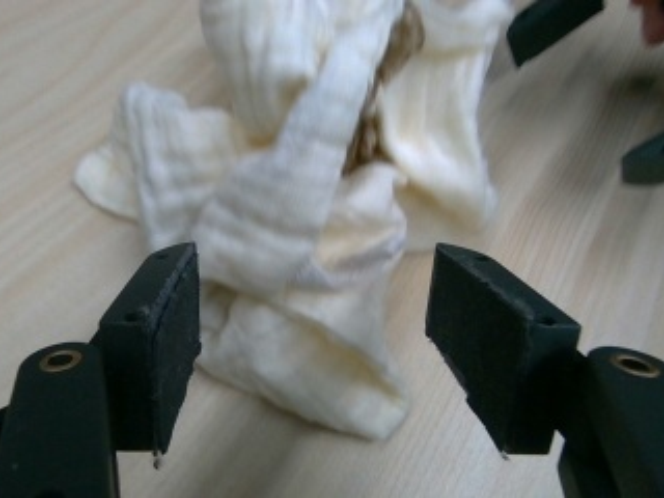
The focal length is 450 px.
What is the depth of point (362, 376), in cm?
13.8
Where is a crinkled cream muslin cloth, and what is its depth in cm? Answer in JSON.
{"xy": [303, 274], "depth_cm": 13.2}
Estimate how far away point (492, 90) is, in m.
0.219
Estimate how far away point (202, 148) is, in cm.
15.1
